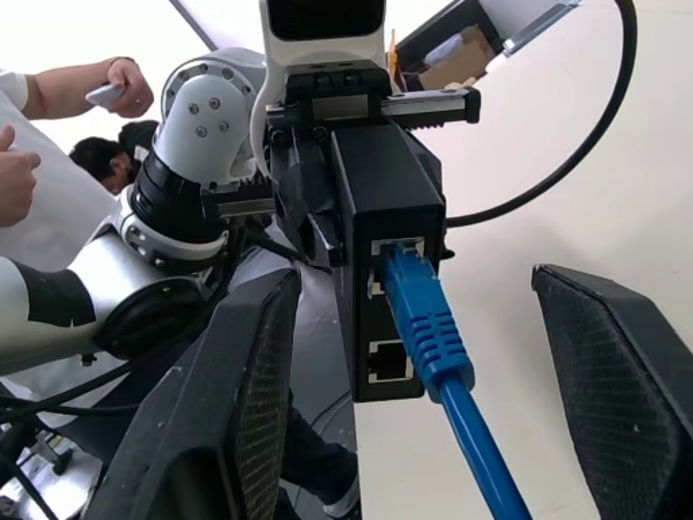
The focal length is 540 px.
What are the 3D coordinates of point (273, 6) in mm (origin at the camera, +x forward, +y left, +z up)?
(160, 22, 78)

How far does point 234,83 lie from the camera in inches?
10.15

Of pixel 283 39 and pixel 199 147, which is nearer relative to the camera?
pixel 283 39

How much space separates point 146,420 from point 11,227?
0.754 metres

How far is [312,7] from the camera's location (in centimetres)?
16.3

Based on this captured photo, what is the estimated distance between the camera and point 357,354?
142 mm

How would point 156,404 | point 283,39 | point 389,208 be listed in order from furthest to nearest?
point 283,39 → point 389,208 → point 156,404

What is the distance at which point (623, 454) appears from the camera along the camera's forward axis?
6.9 cm

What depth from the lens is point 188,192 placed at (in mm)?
290

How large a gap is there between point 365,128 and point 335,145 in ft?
0.043

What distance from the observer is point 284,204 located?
15.8 cm

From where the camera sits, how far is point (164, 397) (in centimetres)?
6.7

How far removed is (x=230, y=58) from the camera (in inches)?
10.31

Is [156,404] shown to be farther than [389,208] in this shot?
No

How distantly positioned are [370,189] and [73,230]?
0.757 meters

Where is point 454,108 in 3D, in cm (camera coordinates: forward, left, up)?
(18.5, -3.8, 5.4)

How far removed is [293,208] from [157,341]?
7.69 inches

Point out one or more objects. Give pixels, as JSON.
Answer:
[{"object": "blue Ethernet cable", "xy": [427, 345]}]
